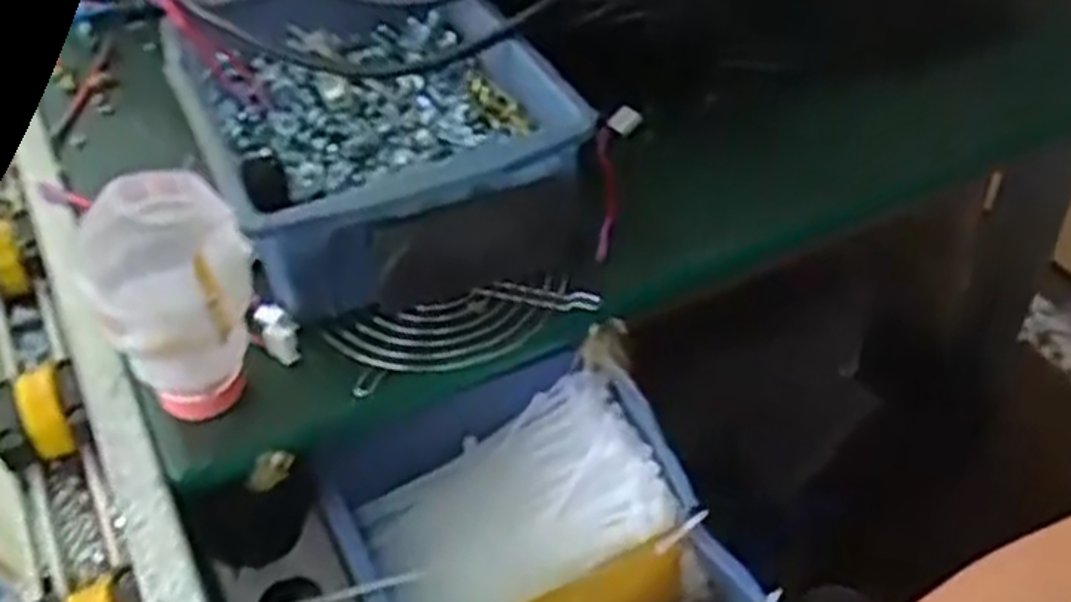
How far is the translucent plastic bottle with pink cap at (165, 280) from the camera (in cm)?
45.2
